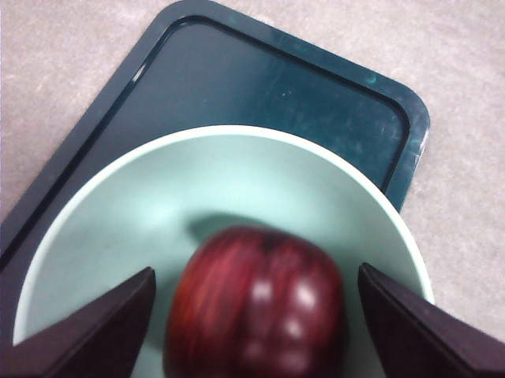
| gap fingertips the apple | 0.021 m |
